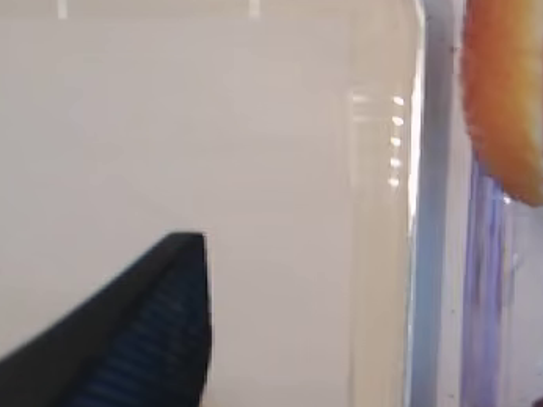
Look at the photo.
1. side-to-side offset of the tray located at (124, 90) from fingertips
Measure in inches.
Just about 4.2 inches to the left.
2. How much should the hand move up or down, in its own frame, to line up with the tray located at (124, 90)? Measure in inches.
Go 1.4 inches down.
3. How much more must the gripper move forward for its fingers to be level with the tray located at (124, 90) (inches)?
The tray located at (124, 90) is 7.8 inches ahead.
